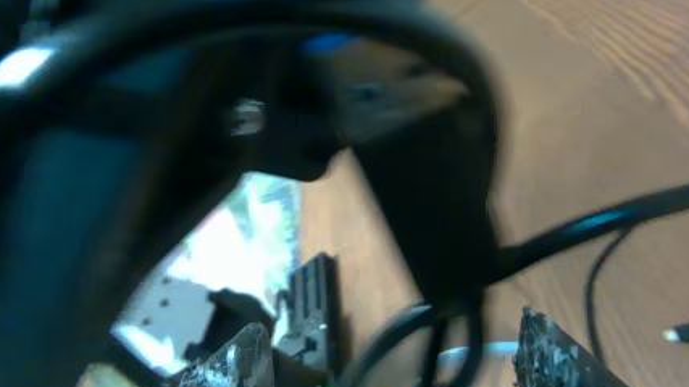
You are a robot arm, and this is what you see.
**How much more depth does the spot at pixel (194, 345) have than the spot at pixel (601, 382) in cm?**
Depth difference is 32.6 cm.

**Please report the distance between the lens and the spot at pixel (217, 341). I need it in cm.**
Estimated at 40.5 cm.

**When you look at this photo, can you tell me which of the two, the spot at pixel (552, 363) or the spot at pixel (494, 358), is positioned farther away from the camera that took it?**
Farther: the spot at pixel (494, 358)

**Measure the straight-line distance from the spot at pixel (217, 341) to the spot at pixel (194, 345). I need it in cm.**
Estimated: 1.7 cm.

**Find the distance between the spot at pixel (349, 270) and the camera. I need it in cm.**
Roughly 62.2 cm from the viewpoint.

**Guess how far the spot at pixel (507, 152) is from the lens. I need it in cm.**
Close to 55.0 cm.

